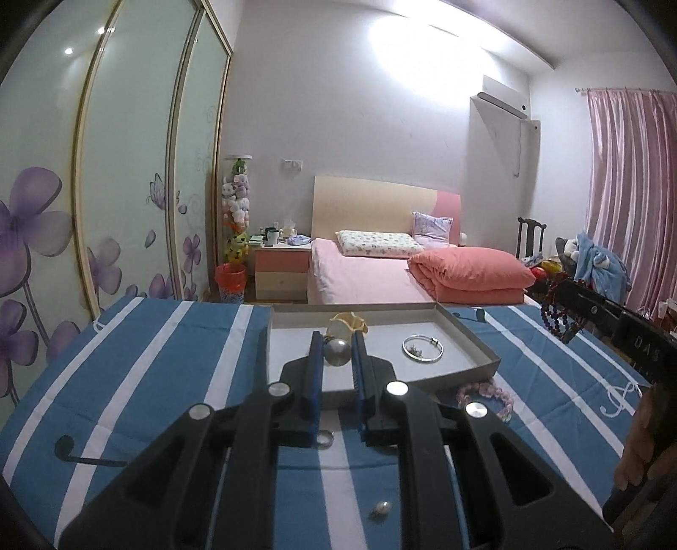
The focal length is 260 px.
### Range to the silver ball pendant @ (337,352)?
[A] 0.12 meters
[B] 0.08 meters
[A] 0.12 meters

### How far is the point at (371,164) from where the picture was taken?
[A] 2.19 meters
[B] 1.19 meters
[A] 2.19 meters

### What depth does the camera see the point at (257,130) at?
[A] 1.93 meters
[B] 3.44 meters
[A] 1.93 meters

